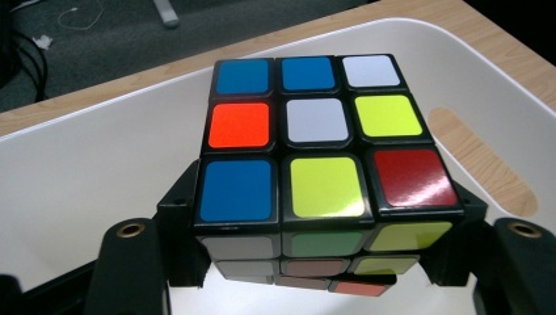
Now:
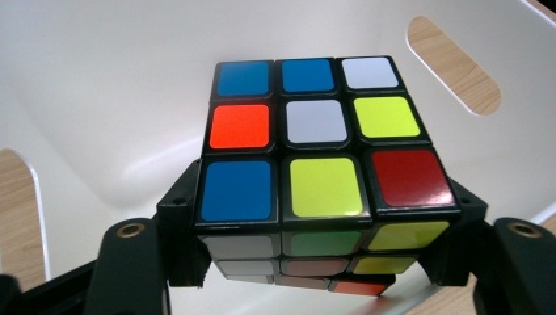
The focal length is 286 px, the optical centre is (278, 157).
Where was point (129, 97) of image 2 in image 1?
[137, 200]
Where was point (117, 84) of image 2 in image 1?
[125, 192]
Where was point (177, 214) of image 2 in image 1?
on the gripper
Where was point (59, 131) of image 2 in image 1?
[61, 251]
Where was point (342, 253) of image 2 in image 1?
on the gripper
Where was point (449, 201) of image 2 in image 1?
moved
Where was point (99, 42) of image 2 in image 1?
[107, 162]
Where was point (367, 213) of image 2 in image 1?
moved
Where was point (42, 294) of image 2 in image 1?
on the gripper
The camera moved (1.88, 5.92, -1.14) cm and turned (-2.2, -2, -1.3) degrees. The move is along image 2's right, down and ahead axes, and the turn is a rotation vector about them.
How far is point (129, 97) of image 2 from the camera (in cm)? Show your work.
Match in image 1: (137, 200)
Lens distortion: small
Corrected for the turn = (137, 200) rotated by (2.2, 2, 1.3) degrees = (149, 185)
Parallax in y = 185 - 97 = 88 px
Pixels from centre = 185 - 157 = 28 px
Depth = (focal length * move down - pixels from centre * move ahead) / parallax = (286 * 5.92 - 28 * (-1.14)) / 88 = (1693.12 - (-31.92)) / 88 = 1725.04 / 88 = 19.6 cm
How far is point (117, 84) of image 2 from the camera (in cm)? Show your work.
Match in image 1: (125, 192)
Lens distortion: small
Corrected for the turn = (125, 192) rotated by (2.2, 2, 1.3) degrees = (138, 177)
Parallax in y = 177 - 84 = 93 px
Pixels from centre = 177 - 157 = 20 px
Depth = (focal length * move down - pixels from centre * move ahead) / parallax = (286 * 5.92 - 20 * (-1.14)) / 93 = (1693.12 - (-22.8)) / 93 = 1715.92 / 93 = 18.5 cm
